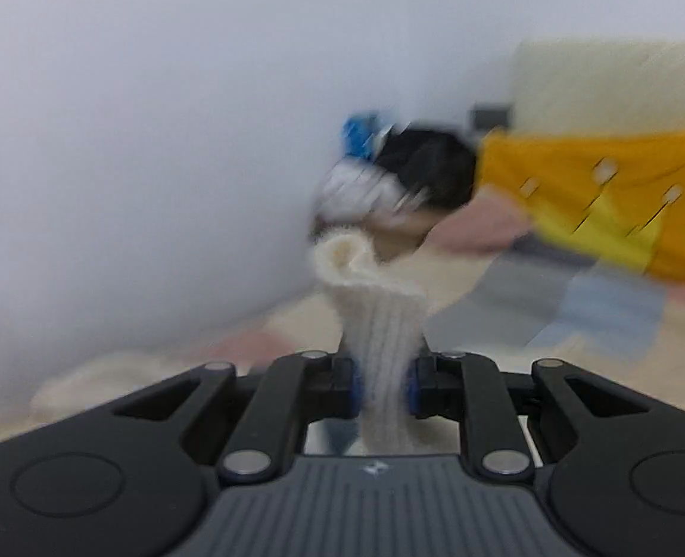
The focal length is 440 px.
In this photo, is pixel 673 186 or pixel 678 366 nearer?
pixel 678 366

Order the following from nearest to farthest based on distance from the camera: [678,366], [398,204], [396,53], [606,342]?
[678,366], [606,342], [398,204], [396,53]

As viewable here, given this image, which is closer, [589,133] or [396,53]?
[589,133]

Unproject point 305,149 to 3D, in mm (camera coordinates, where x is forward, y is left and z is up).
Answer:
(1275, 112, 381)

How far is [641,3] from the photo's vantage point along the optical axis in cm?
78.0

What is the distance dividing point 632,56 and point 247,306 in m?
1.257

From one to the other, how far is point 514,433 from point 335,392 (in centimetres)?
4.3

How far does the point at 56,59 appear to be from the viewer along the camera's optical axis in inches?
30.10

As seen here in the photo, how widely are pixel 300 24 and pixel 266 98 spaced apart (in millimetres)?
250

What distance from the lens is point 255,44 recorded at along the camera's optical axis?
1070 millimetres

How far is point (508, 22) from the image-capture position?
1.103 meters

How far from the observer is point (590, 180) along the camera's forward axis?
2.780 ft

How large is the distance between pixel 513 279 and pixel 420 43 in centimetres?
100.8

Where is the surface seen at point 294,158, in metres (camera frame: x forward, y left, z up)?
(1.261, 0.144, 0.350)

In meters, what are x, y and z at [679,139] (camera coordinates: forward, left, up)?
(0.699, -0.706, 0.276)

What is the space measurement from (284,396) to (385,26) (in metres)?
1.500

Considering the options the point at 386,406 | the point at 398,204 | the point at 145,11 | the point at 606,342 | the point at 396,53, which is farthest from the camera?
the point at 396,53

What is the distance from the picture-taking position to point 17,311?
0.873 meters

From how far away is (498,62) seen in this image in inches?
46.29

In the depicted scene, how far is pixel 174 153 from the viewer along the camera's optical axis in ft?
3.403

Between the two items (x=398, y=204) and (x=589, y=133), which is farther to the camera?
(x=398, y=204)

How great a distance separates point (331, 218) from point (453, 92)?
58.8cm

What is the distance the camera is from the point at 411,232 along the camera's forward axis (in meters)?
1.095
